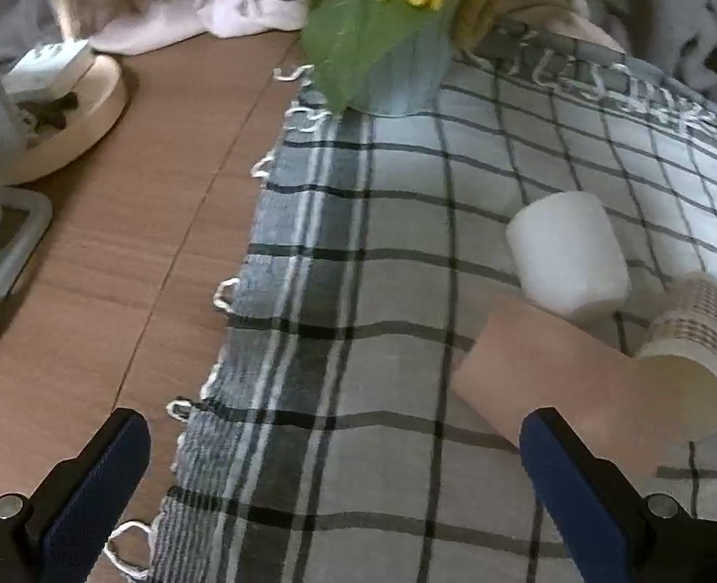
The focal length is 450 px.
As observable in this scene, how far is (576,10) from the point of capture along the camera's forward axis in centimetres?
39.6

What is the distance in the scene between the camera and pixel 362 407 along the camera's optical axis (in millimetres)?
229

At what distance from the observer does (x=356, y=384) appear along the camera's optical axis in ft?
0.772

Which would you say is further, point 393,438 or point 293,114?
point 293,114

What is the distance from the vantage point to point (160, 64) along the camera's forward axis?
409 millimetres

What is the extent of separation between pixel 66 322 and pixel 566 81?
506 mm

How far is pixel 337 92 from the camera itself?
0.244 metres

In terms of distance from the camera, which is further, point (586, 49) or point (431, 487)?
point (586, 49)

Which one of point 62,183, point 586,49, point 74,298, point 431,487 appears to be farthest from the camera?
point 586,49

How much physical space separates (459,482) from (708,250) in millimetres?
308

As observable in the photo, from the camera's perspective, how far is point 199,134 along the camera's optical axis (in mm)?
345

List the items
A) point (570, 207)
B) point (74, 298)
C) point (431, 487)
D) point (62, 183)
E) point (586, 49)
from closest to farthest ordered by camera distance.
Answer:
point (431, 487), point (570, 207), point (74, 298), point (62, 183), point (586, 49)

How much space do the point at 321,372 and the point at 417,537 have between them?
100 mm

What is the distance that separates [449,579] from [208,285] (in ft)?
0.711

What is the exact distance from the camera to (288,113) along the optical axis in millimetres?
349

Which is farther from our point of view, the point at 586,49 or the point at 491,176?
the point at 586,49

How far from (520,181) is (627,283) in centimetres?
13.3

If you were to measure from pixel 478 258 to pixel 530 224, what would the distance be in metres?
0.049

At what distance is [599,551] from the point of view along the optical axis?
66mm

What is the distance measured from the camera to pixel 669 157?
1.229 feet

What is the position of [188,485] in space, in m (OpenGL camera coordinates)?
(-0.083, -0.098, -0.199)

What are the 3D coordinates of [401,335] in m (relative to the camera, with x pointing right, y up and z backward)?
(0.024, -0.025, -0.251)

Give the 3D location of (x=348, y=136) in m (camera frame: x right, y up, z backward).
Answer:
(-0.007, 0.122, -0.341)
